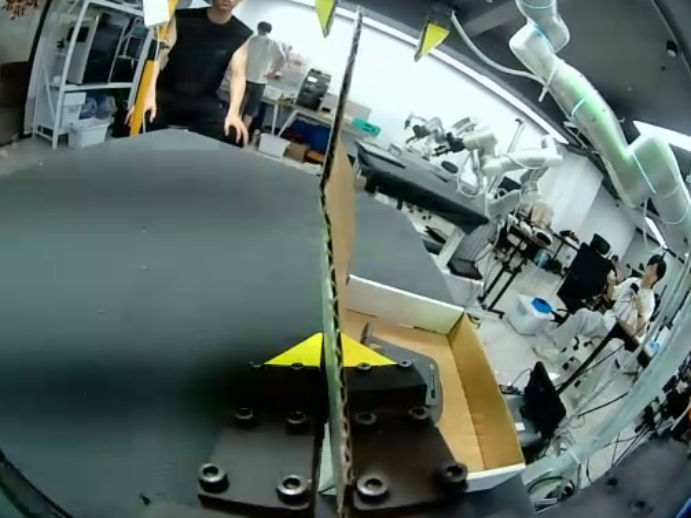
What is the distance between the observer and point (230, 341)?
0.202 meters

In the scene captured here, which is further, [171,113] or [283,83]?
[283,83]

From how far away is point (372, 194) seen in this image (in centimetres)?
134.6

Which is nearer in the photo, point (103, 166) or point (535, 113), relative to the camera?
point (103, 166)

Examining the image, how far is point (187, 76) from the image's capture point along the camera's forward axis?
1077 millimetres

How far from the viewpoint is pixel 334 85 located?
13.258ft

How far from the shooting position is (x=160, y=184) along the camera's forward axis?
34.5cm

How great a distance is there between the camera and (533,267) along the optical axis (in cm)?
449.2

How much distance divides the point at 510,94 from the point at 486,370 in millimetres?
5410

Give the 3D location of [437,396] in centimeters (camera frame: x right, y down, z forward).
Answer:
(7.7, 11.6, 21.6)

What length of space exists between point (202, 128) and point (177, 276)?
128.5 centimetres

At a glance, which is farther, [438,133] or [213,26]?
[438,133]

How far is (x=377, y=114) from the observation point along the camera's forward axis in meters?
4.232

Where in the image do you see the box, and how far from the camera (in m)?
(401,305), 0.292 m

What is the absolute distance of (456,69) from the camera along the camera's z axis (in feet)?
12.623

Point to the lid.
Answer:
(340, 204)

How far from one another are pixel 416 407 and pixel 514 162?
5.090 ft

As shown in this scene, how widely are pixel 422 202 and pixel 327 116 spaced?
3223mm

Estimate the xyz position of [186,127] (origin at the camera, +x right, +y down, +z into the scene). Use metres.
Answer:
(-0.796, -0.646, 1.183)
